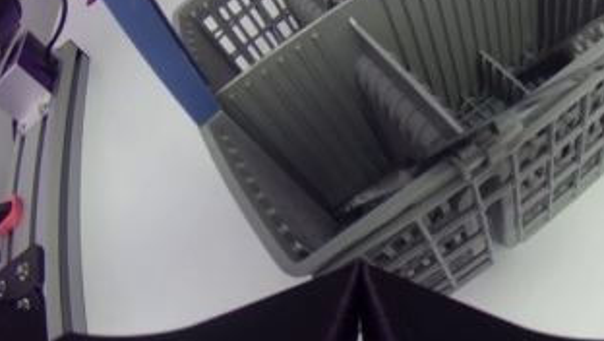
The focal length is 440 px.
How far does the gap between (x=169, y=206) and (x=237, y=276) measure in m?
0.085

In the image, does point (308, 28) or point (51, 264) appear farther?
point (51, 264)

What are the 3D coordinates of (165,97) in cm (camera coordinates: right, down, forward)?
(-12.1, -6.2, 37.0)

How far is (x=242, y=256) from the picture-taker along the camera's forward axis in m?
0.260

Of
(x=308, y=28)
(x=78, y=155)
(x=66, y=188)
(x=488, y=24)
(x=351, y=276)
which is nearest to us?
(x=351, y=276)

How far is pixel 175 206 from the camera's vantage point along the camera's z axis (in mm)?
305

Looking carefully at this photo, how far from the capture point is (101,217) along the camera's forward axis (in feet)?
1.110

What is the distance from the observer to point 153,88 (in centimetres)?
38.6

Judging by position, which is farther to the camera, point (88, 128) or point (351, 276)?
point (88, 128)

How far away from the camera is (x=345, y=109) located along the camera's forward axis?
0.542 ft

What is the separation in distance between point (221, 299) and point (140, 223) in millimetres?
101

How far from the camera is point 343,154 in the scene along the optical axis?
178 millimetres

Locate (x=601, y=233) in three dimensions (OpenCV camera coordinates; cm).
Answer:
(14.3, 3.2, 17.6)

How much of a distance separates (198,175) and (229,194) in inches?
1.38

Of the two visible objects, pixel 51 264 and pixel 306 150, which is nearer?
pixel 306 150

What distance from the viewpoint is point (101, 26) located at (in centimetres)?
52.3

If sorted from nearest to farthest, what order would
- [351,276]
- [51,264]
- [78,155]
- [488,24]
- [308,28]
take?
[351,276]
[308,28]
[488,24]
[51,264]
[78,155]

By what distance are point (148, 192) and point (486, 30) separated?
0.262 m

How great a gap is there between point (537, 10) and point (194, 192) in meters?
0.241

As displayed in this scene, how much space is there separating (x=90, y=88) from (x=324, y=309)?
468 mm

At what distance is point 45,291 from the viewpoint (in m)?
0.272

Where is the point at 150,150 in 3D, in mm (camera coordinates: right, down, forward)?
(-125, -16, 347)

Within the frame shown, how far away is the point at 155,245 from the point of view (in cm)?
29.6
